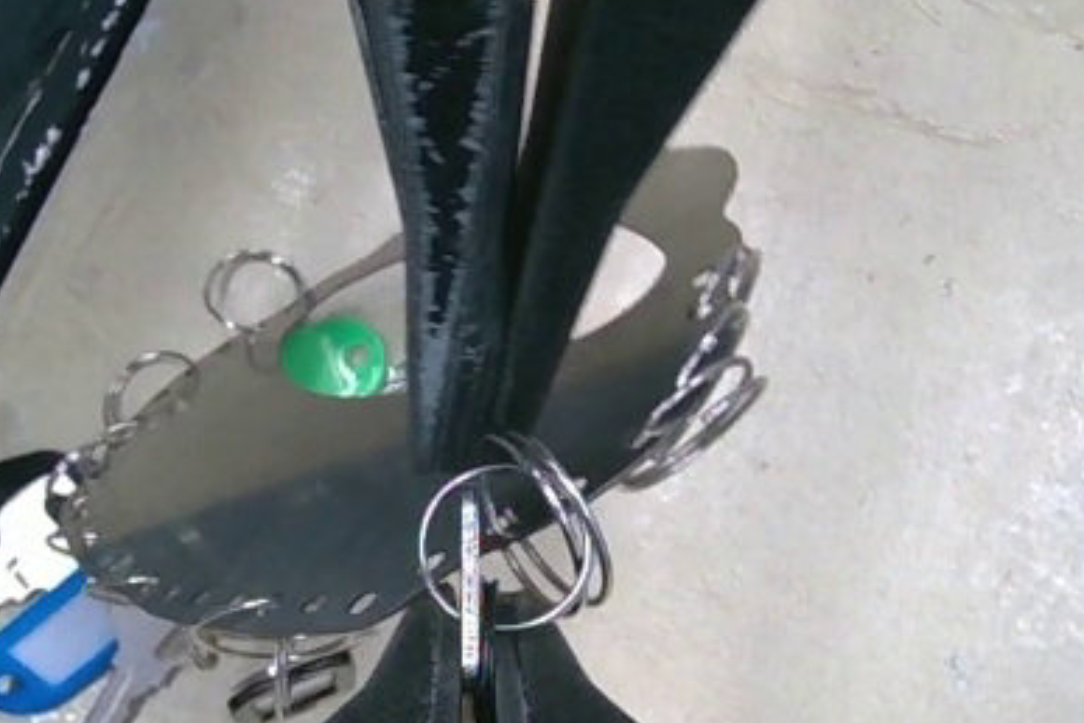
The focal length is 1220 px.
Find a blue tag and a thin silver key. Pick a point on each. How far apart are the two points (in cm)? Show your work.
Blue tag: pixel (49, 654), depth ≈ 26.0 cm
Thin silver key: pixel (147, 659), depth ≈ 26.5 cm
Difference in the image plane ≈ 2.0 cm
Depth difference = 26.5 - 26.0 = 0.5 cm
Distance = √(difference in the image plane² + depth difference²) = √(2.0² + 0.5²) = 2.1 cm
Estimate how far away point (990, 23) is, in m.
0.32
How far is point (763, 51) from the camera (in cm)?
31.3
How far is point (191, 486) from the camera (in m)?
0.18
